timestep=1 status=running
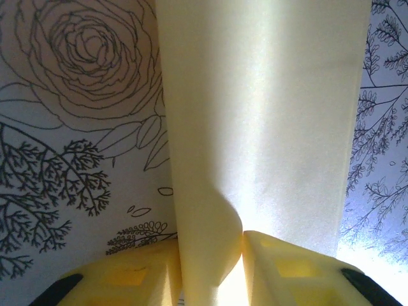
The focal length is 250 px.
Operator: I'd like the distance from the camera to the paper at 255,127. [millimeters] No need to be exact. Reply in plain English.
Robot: The photo places the paper at 255,127 at a depth of 87 millimetres.
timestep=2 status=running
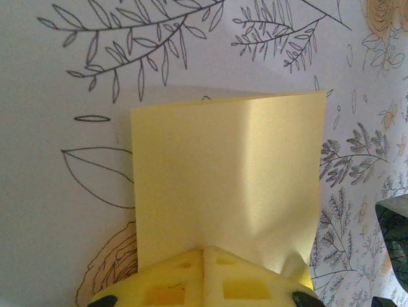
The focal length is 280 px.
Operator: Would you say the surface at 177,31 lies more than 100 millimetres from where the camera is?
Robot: No.
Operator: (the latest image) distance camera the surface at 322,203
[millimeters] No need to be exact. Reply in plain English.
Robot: Measured from the camera, the surface at 322,203 is 146 millimetres away.
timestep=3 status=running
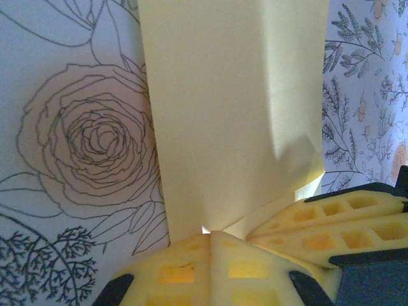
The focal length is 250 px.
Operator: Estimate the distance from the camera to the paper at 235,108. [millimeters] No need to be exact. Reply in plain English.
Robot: The distance from the camera to the paper at 235,108 is 92 millimetres.
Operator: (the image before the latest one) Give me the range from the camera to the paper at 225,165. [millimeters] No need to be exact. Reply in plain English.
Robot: In camera coordinates, the paper at 225,165 has a depth of 90 millimetres.
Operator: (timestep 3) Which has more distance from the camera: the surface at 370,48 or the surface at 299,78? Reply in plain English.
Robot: Of the pair the surface at 299,78 and the surface at 370,48, the one farther out is the surface at 370,48.
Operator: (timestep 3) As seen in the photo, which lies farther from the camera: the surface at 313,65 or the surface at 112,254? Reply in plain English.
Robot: Out of the surface at 313,65 and the surface at 112,254, the one further from the camera is the surface at 313,65.
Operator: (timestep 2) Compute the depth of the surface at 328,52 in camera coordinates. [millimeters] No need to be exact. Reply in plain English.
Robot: Seen from the camera, the surface at 328,52 lies at a depth of 122 millimetres.
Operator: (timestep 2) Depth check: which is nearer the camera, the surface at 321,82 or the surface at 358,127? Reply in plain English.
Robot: Of the surface at 321,82 and the surface at 358,127, nearest the camera position is the surface at 321,82.
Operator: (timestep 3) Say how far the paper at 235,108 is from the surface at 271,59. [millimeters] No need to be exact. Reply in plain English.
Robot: Going straight from the paper at 235,108 to the surface at 271,59 covers 27 millimetres.
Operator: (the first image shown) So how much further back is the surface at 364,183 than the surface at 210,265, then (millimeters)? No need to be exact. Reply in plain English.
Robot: The depth offset of the surface at 364,183 relative to the surface at 210,265 is 39 millimetres.
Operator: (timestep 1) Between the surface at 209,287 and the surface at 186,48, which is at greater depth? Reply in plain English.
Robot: From the camera's viewpoint, the farther of the surface at 209,287 and the surface at 186,48 is the surface at 209,287.
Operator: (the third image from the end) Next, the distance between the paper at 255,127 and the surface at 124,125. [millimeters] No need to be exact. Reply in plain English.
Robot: The actual distance between the paper at 255,127 and the surface at 124,125 is close to 44 millimetres.
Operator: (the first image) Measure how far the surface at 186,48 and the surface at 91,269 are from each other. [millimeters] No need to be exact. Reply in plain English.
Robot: The surface at 186,48 and the surface at 91,269 sit about 67 millimetres from each other.
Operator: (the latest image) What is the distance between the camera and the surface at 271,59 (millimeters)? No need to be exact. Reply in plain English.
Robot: Measured from the camera, the surface at 271,59 is 100 millimetres away.
